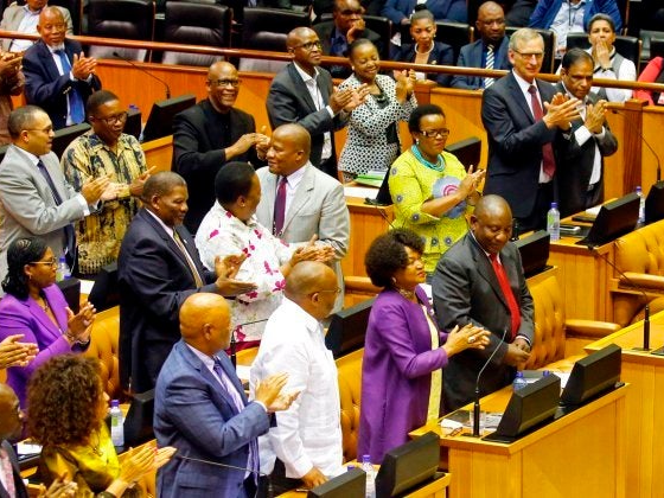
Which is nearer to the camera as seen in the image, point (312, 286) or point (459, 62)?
point (312, 286)

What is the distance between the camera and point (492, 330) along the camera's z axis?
11.4 m

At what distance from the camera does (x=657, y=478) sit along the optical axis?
1187cm

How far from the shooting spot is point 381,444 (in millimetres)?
10664

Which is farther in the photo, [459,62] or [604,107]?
[459,62]

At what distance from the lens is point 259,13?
1908cm

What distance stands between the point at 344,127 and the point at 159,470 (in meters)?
7.36

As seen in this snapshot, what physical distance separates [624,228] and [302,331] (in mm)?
5224

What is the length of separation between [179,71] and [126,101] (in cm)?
55

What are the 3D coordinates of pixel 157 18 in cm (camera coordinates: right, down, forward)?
(-114, -151, 2022)

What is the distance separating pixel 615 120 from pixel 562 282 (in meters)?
2.39

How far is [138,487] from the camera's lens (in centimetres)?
915

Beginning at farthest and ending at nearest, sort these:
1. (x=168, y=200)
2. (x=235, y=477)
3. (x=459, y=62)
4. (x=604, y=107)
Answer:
1. (x=459, y=62)
2. (x=604, y=107)
3. (x=168, y=200)
4. (x=235, y=477)

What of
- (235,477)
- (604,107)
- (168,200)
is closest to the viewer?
(235,477)

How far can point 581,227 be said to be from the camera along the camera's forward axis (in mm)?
14905

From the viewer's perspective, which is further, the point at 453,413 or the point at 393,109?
the point at 393,109

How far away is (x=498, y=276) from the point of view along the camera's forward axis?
37.6ft

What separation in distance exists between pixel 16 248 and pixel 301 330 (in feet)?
4.62

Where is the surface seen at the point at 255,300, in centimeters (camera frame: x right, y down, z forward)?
(-29, 20, 1169)

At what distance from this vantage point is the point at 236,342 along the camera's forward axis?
11781 millimetres

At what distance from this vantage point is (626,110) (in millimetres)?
16696

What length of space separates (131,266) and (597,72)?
6.58 metres

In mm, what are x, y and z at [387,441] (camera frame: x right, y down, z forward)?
(190, 664, 10644)
